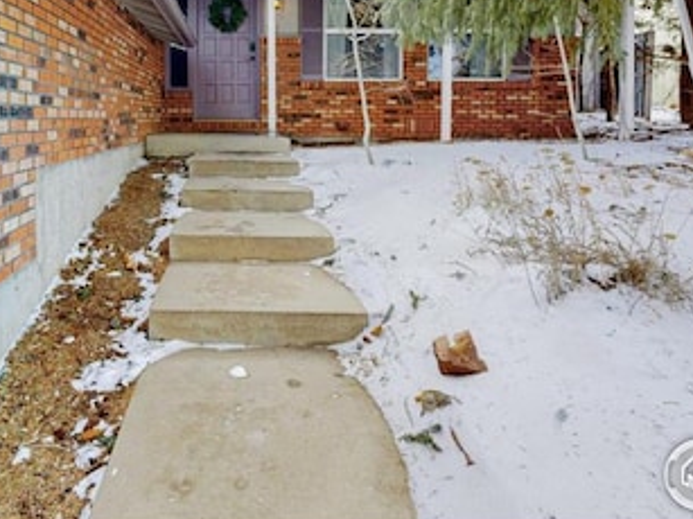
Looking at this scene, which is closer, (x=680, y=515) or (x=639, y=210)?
(x=680, y=515)

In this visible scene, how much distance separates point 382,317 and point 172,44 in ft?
22.3

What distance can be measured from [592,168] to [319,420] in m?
4.52

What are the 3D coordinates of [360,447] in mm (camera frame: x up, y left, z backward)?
(-670, -10, -2198)

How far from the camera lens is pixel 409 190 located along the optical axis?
4.83 m

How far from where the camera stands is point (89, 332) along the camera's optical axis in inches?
111

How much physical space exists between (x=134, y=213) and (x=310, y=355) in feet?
8.11

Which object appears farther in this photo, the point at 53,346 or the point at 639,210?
the point at 639,210

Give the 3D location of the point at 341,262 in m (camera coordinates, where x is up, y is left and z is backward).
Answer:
(-0.01, 0.08, -3.66)

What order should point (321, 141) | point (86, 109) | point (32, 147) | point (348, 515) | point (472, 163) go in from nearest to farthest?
point (348, 515) → point (32, 147) → point (86, 109) → point (472, 163) → point (321, 141)

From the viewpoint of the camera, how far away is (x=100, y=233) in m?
4.00

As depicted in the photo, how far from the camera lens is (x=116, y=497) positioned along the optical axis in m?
1.83

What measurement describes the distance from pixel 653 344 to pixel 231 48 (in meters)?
7.72

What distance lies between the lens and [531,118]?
9125 millimetres

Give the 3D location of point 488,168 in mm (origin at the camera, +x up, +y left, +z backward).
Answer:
(875, -1216, -5484)

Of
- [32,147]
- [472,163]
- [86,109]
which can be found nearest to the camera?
[32,147]

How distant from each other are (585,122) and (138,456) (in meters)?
10.9

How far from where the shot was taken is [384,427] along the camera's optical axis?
234 centimetres

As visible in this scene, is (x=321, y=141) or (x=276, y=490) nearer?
(x=276, y=490)

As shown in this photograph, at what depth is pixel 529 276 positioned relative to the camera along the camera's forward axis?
3.16m

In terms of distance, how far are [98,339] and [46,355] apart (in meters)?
0.27

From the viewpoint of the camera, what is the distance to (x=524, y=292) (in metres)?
3.08

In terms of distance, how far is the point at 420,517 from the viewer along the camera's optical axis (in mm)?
2001
